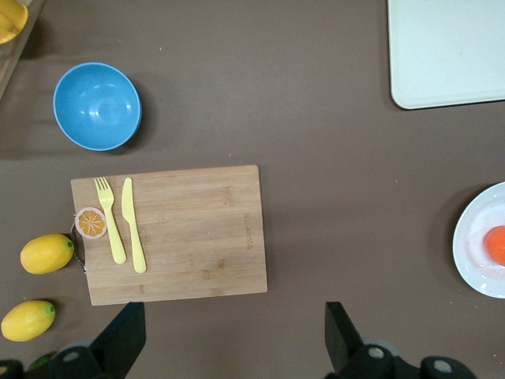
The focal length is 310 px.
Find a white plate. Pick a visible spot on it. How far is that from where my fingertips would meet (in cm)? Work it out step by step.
Where the fingertips would meet: at (235, 308), depth ≈ 16.4 cm
White plate: at (483, 215), depth ≈ 56.6 cm
Ahead = object depth - fingertip depth = 56.6 - 16.4 = 40.2 cm
Right of the fingertips ≈ 43.7 cm
Down from the fingertips ≈ -2.1 cm
Total distance = sqrt(ahead^2 + right^2 + down^2) = sqrt(40.2^2 + 43.7^2 + (-2.1)^2) = 59.4 cm
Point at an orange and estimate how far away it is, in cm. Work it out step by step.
Position in the image: (90, 219)
Edge pixels: (74, 223), (105, 223)
Apparent span = 105 - 74 = 31 px
Physical span ≈ 5.5 cm
Depth = focal length * physical span / apparent span = 310 * 5.5 / 31 = 55.0 cm
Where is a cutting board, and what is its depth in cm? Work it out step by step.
Position in the image: (200, 219)
Edge pixels: (83, 242), (262, 228)
Apparent span = sqrt((262 - 83)^2 + (242 - 228)^2) = 180 px
Physical span ≈ 32.5 cm
Depth = focal length * physical span / apparent span = 310 * 32.5 / 180 = 56.0 cm
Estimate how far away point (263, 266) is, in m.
0.564
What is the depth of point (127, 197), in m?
0.536
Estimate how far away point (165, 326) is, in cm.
59.0
